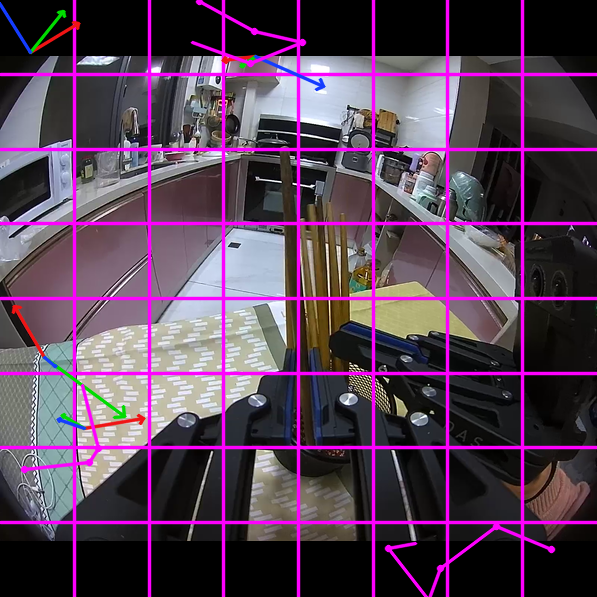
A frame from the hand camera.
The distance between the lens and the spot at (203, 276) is one hundred fifty-five centimetres.
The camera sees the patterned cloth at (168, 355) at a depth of twenty-four centimetres.
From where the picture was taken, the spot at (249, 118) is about one hundred ninety-one centimetres away.
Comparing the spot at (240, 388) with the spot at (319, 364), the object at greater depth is the spot at (240, 388).
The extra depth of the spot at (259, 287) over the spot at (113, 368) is one hundred thirty-eight centimetres.
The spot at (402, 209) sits one hundred twenty-nine centimetres from the camera.
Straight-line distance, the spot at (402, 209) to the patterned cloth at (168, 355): one hundred forty-six centimetres.
